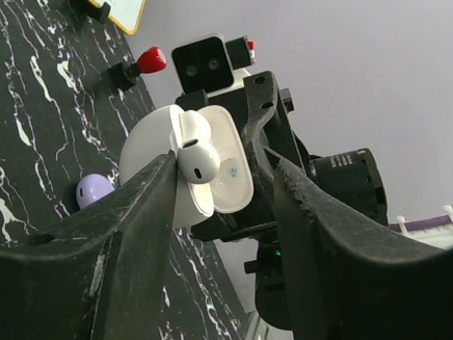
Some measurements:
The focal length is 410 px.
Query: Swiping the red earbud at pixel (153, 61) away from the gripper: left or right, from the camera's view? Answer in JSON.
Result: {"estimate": "left"}
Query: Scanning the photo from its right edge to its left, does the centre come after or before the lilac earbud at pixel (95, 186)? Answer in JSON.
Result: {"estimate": "before"}
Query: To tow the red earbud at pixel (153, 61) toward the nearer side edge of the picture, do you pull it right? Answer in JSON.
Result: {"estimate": "no"}
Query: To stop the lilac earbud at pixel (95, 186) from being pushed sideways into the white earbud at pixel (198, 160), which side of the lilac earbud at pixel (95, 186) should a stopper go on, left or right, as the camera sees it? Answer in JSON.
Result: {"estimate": "right"}
